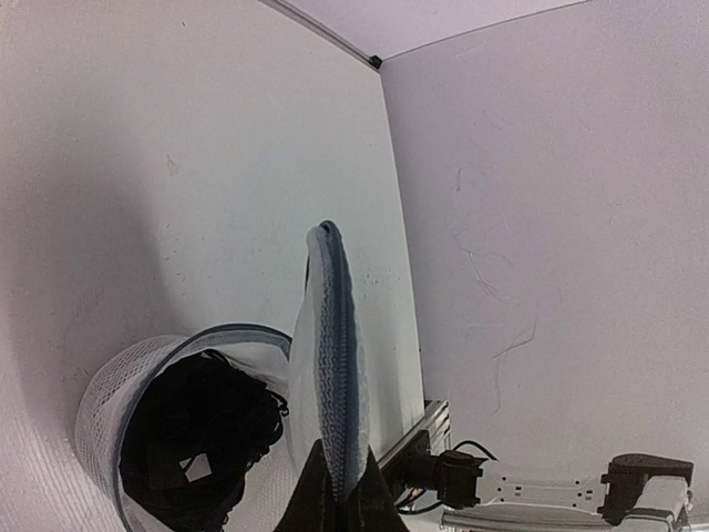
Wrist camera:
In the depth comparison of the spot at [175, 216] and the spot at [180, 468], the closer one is the spot at [180, 468].
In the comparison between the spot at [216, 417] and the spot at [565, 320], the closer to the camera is the spot at [216, 417].
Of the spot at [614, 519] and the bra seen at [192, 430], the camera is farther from the spot at [614, 519].
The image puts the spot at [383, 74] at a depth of 76.8 cm.
